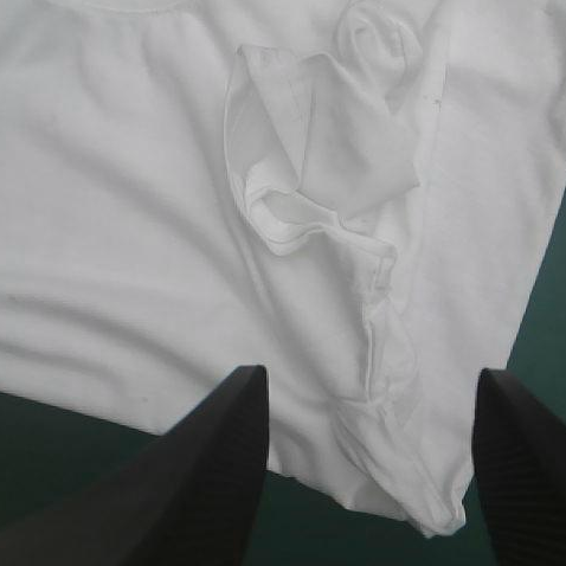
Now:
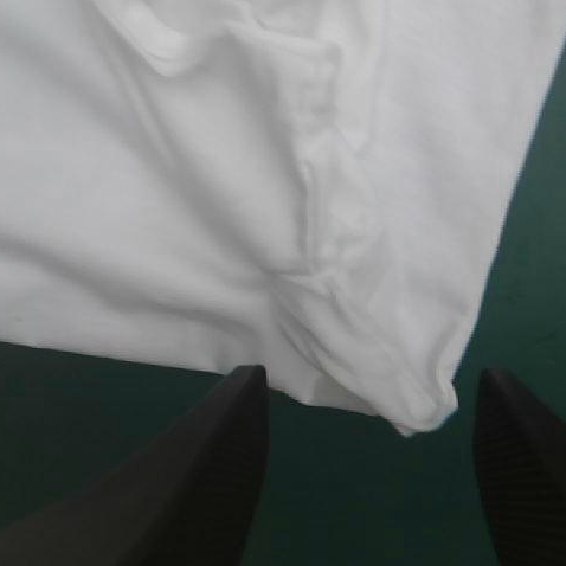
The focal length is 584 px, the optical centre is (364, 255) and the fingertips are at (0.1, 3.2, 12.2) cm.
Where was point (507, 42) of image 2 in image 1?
[506, 247]
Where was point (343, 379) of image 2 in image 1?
[385, 484]
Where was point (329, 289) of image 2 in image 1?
[379, 414]
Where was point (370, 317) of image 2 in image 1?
[406, 438]
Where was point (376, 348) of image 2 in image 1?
[409, 462]
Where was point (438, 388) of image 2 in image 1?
[452, 505]
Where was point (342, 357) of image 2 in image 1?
[385, 466]
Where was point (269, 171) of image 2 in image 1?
[342, 325]
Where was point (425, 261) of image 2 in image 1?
[445, 400]
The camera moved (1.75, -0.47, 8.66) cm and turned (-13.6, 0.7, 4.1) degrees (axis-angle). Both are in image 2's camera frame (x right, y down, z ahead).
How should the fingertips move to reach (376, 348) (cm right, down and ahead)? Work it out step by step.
In image 1: (409, 462)
Lens distortion: small
With the camera's turn undone = (409, 462) rotated by (13.6, -0.7, -4.1) degrees = (409, 312)
Shift in y = 312 − 348 = -36 px
Pixels from centre = 312 − 255 = 57 px
Depth = (focal length × move down − pixels from centre × move ahead) / shift = (584 × (-0.47) − 57 × 8.66) / (-36) = (-274.48 − 493.62) / (-36) = -768.1 / (-36) = 21.3 cm
Right of the camera = (x − centre x) × depth / focal length = (376 − 364) × 21.3 / 584 = 0.4 cm
Down from the camera = (y − centre y) × depth / focal length = (348 − 255) × 21.3 / 584 = 3.4 cm
Offset = (right, down, depth) − fingertips = (0.4, 3.4, 21.3) − (0.1, 3.2, 12.2) = (0.3, 0.2, 9.1) cm
If I closed now, would that point be between the fingertips? no
